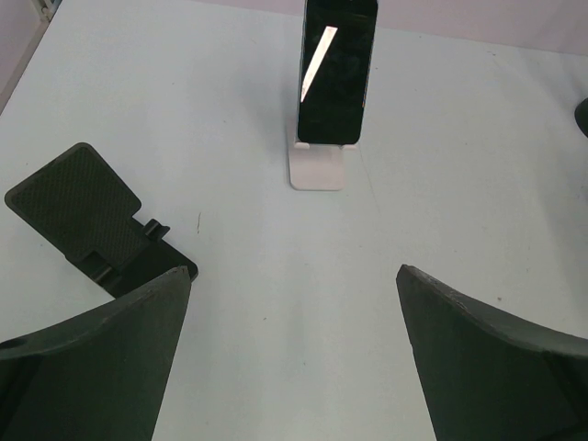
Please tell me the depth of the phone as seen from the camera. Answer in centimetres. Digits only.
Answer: 36.0
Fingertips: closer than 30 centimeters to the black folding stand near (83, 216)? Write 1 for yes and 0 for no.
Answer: 1
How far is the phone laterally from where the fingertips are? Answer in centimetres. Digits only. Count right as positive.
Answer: +4.2
